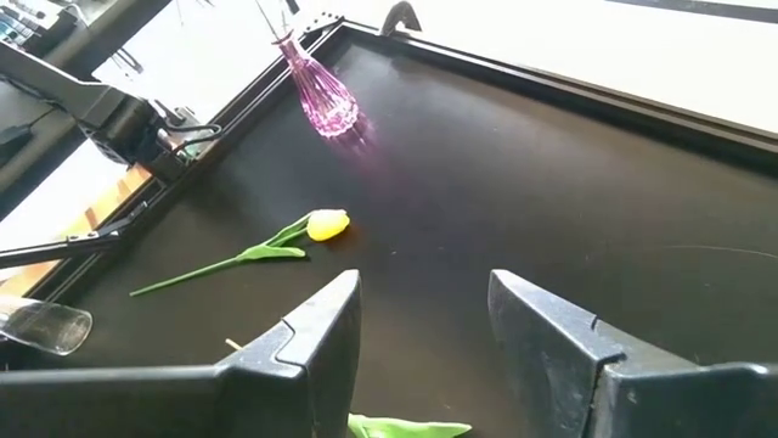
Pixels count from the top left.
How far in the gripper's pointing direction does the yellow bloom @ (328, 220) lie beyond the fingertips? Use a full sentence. Ignoring sideways offset, the yellow bloom @ (328, 220) is ahead of the fingertips along the approach axis by 0.331 metres.
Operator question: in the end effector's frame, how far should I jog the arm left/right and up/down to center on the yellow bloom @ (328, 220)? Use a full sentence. Aligning the claw with the yellow bloom @ (328, 220) in gripper coordinates takes 0.089 metres to the left and 0.105 metres down.
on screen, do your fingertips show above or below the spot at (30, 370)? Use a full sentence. In the image, the fingertips are above the spot at (30, 370).
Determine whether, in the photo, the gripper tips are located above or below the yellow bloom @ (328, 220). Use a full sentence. The gripper tips appear below the yellow bloom @ (328, 220) in the photo.
